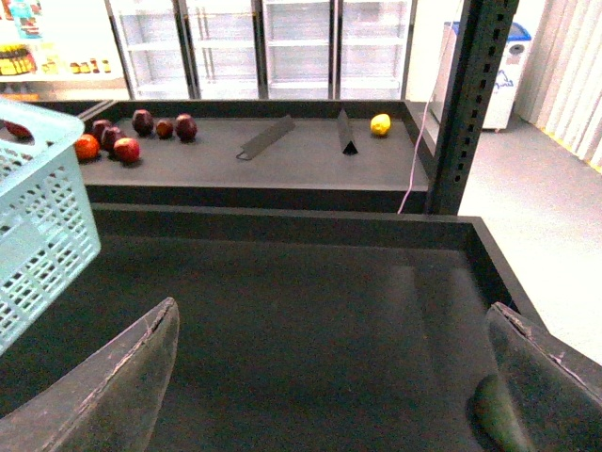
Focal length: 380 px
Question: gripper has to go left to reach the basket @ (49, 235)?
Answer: yep

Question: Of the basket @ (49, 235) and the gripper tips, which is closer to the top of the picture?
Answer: The basket @ (49, 235) is nearer the top of the picture than the gripper tips.

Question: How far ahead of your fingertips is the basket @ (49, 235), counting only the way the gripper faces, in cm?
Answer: Along the gripper's pointing direction, the basket @ (49, 235) lies ahead of the fingertips by 28.5 cm.

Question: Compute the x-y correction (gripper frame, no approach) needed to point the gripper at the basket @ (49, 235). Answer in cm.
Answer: The alignment correction needed for the basket @ (49, 235) in the end effector's frame is 29.5 cm left and 14.7 cm down.

